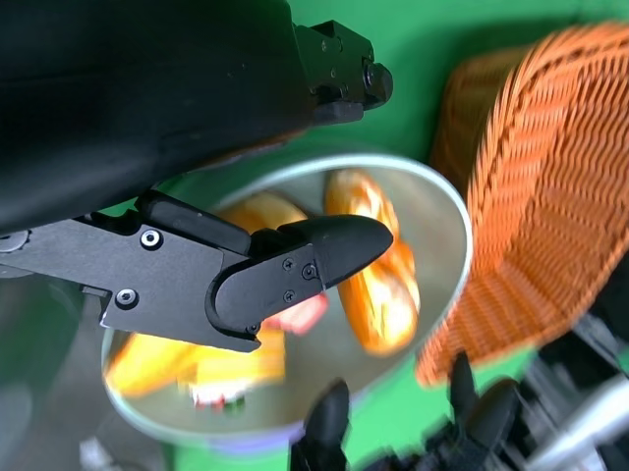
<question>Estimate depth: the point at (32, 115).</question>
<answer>5.7 centimetres.</answer>
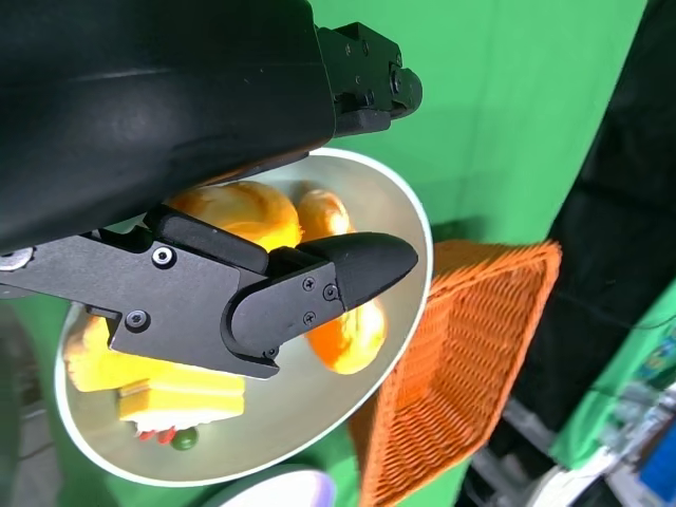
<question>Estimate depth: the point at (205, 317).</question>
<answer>10.0 centimetres.</answer>
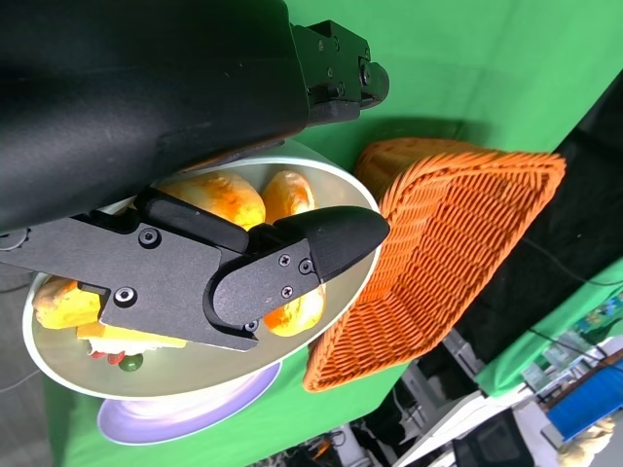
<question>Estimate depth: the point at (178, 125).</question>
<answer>7.2 centimetres.</answer>
